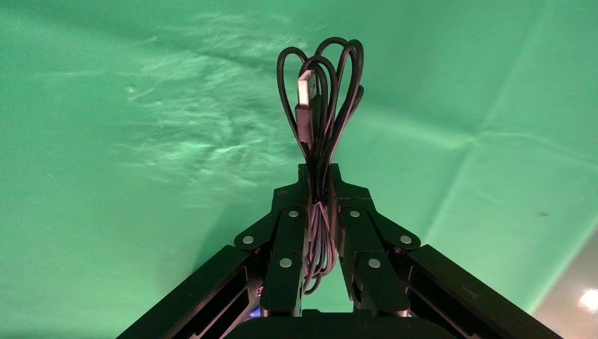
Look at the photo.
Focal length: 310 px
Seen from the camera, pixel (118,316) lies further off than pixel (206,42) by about 8.2 cm.
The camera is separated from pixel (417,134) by 22.8 cm.
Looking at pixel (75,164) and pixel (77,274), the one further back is pixel (77,274).
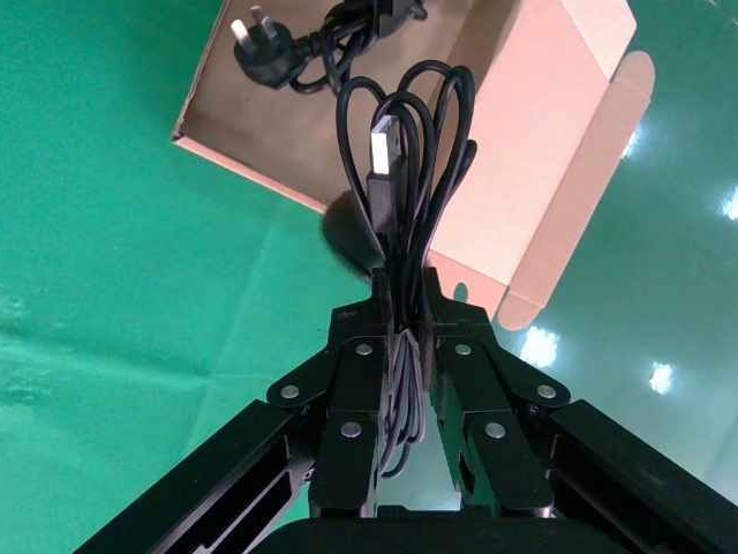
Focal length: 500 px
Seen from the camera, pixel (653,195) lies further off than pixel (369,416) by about 47.0 cm.
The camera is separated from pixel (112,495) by 41.3 cm.
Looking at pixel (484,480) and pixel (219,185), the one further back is pixel (219,185).
